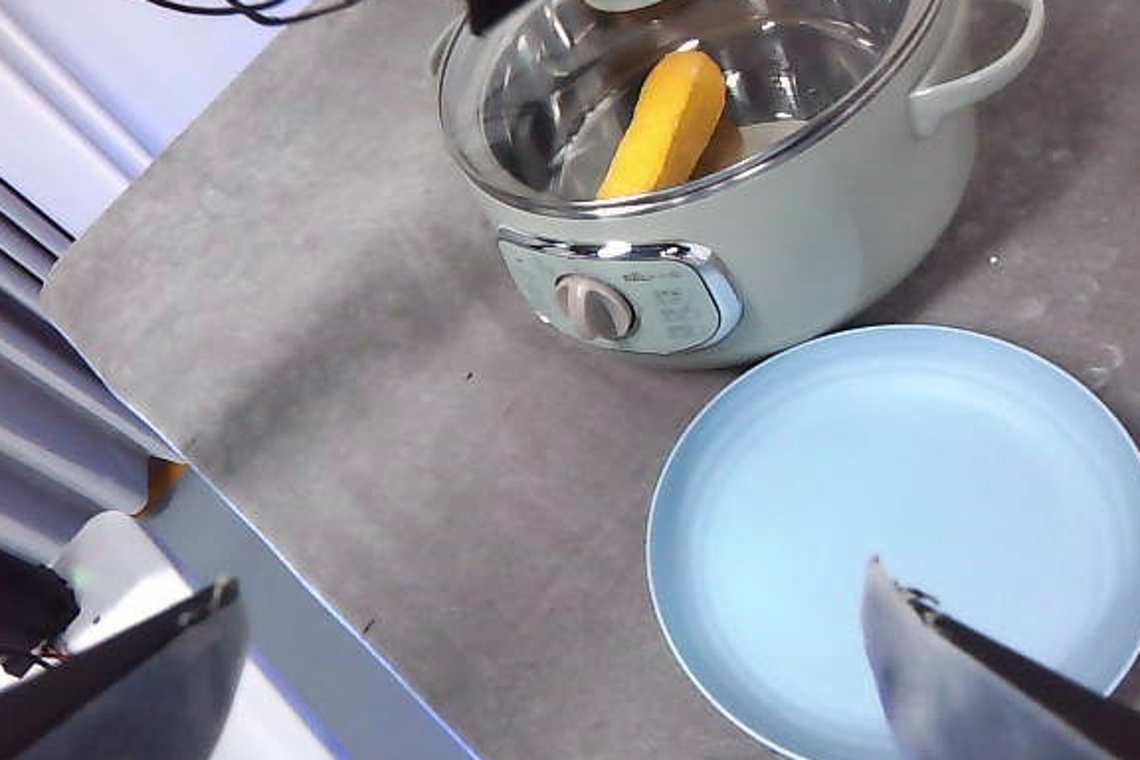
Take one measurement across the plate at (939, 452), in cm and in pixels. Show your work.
True size ≈ 19.9 cm
Edge pixels: (670, 640), (1130, 443)
Size in the image = √((1130 - 670)² + (640 - 443)²) = 500 px
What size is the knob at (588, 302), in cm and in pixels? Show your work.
True size ≈ 4.0 cm
Edge pixels: (563, 277), (623, 337)
Size in the image = √((623 - 563)² + (337 - 277)²) = 85 px
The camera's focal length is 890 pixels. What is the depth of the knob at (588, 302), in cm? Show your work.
Distance from the camera = focal length × true size / size in the image = 890 × 4.0 / 85 = 41.9 cm
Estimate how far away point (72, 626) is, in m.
0.557
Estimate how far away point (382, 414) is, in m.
0.551
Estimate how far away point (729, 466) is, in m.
0.431
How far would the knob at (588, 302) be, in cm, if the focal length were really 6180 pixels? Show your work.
Distance from the camera = focal length × true size / size in the image = 6180 × 4.0 / 85 = 290.8 cm
